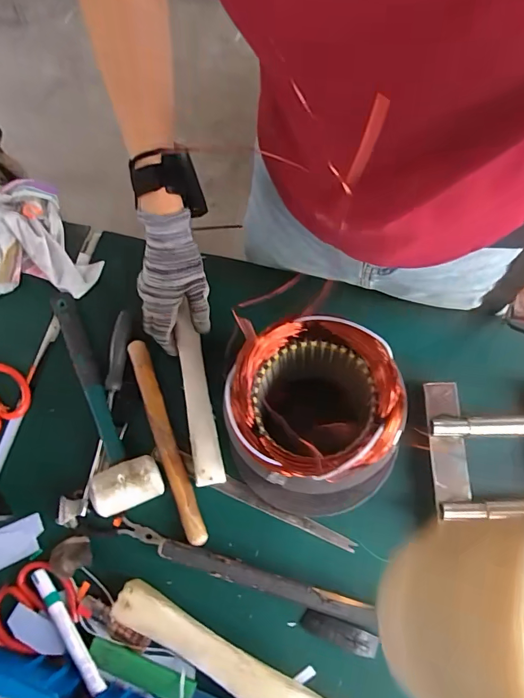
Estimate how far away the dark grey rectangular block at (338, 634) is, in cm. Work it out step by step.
Edge pixels: (301, 615), (377, 651)
Real size ≈ 9.0 cm
Size in pixels = √((377 - 301)² + (651 - 615)²) = 84 px
Focal length ≈ 410 px
Depth = focal length · real size / size in pixels = 410 · 9.0 / 84 = 43.9 cm
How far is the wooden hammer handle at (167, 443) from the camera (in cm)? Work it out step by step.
Edge pixels: (132, 341), (199, 547)
Real size ≈ 25.4 cm
Size in pixels = √((199 - 132)² + (547 - 341)²) = 217 px
Depth = focal length · real size / size in pixels = 410 · 25.4 / 217 = 48.0 cm
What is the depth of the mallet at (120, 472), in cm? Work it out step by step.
Edge pixels: (55, 296), (156, 498)
Real size ≈ 27.0 cm
Size in pixels = √((156 - 55)² + (498 - 296)²) = 226 px
Depth = focal length · real size / size in pixels = 410 · 27.0 / 226 = 49.0 cm
